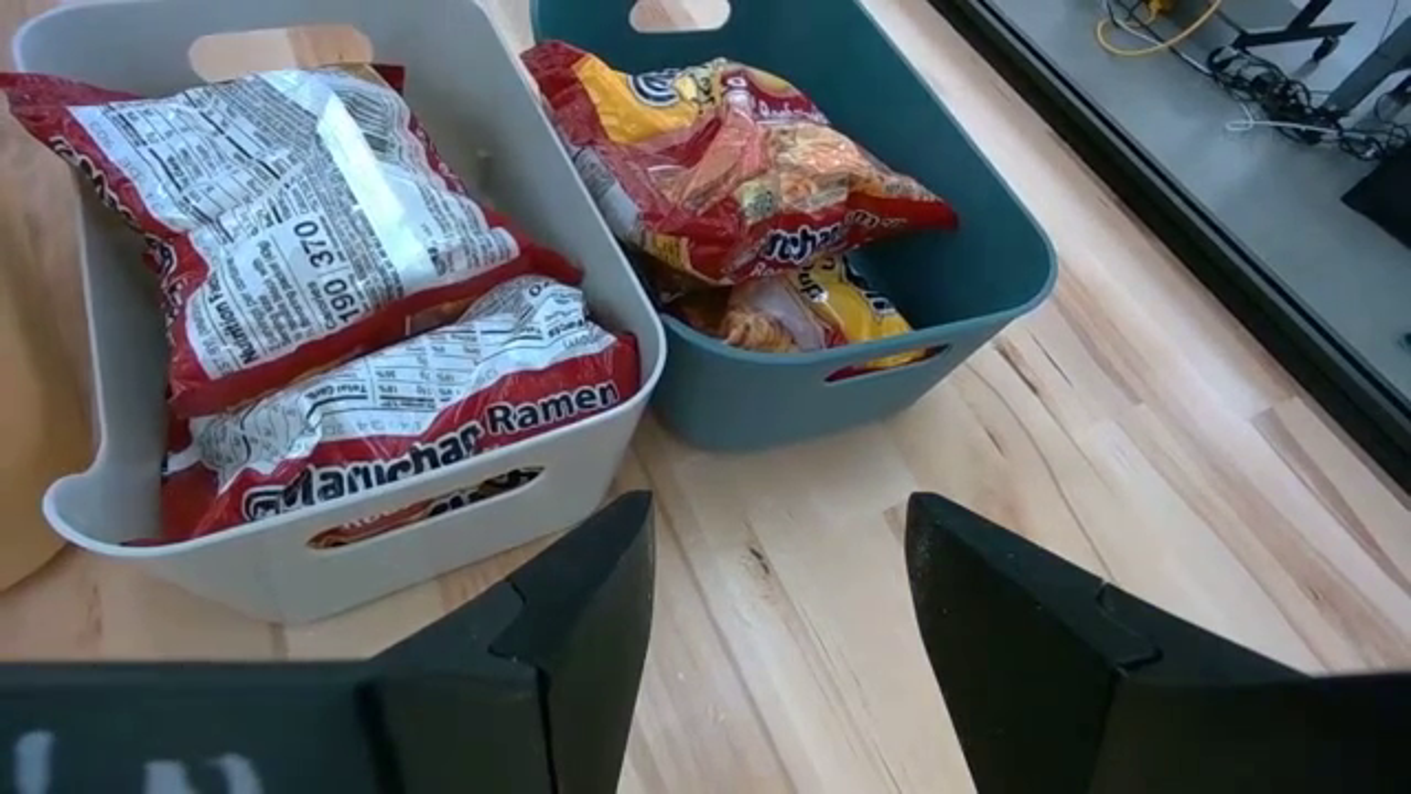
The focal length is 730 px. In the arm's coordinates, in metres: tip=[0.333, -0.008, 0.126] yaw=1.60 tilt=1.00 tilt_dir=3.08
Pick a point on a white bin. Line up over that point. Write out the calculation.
White bin: at (115, 45)
Where the gripper would land: (685, 734)
Offset right in the image ≈ -0.208 m
Offset up in the image ≈ 0.188 m
Image right, in the arm's axes = (cos(yaw), sin(yaw)) = (cos(1.60), sin(1.60)) = (-0.029, 1.000)
Image up, in the arm's axes = (-sin(yaw), cos(yaw)) = (-1.000, -0.029)
Move = offset right × image right + offset up × image up = -0.208 × (-0.029, 1.000) + 0.188 × (-1.000, -0.029) = (-0.182, -0.213) m
New position = tip + move = (0.333, -0.008) + (-0.182, -0.213) = (0.151, -0.221) m
Length of the move = √((-0.182)² + (-0.213)²) = 0.280 m
Lined up already (within 0.02 m)? 0.280 ≥ 0.02, so no
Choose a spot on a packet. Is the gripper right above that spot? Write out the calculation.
Packet: at (311, 221)
Where the gripper would land: (685, 734)
Offset right in the image ≈ -0.118 m
Offset up in the image ≈ 0.108 m
Image right, in the arm's axes = (cos(yaw), sin(yaw)) = (cos(1.60), sin(1.60)) = (-0.029, 1.000)
Image up, in the arm's axes = (-sin(yaw), cos(yaw)) = (-1.000, -0.029)
Move = offset right × image right + offset up × image up = -0.118 × (-0.029, 1.000) + 0.108 × (-1.000, -0.029) = (-0.105, -0.121) m
New position = tip + move = (0.333, -0.008) + (-0.105, -0.121) = (0.228, -0.129) m
Length of the move = √((-0.105)² + (-0.121)²) = 0.160 m
Lined up (within 0.02 m)? 0.160 ≥ 0.02, so no
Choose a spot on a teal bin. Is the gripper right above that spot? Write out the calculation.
Teal bin: at (741, 400)
Where the gripper would land: (685, 734)
Offset right in the image ≈ 0.009 m
Offset up in the image ≈ 0.086 m
Image right, in the arm's axes = (cos(yaw), sin(yaw)) = (cos(1.60), sin(1.60)) = (-0.029, 1.000)
Image up, in the arm's axes = (-sin(yaw), cos(yaw)) = (-1.000, -0.029)
Move = offset right × image right + offset up × image up = 0.009 × (-0.029, 1.000) + 0.086 × (-1.000, -0.029) = (-0.086, 0.007) m
New position = tip + move = (0.333, -0.008) + (-0.086, 0.007) = (0.247, -0.001) m
Length of the move = √((-0.086)² + 0.007²) = 0.086 m
Lined up (within 0.02 m)? 0.086 ≥ 0.02, so no
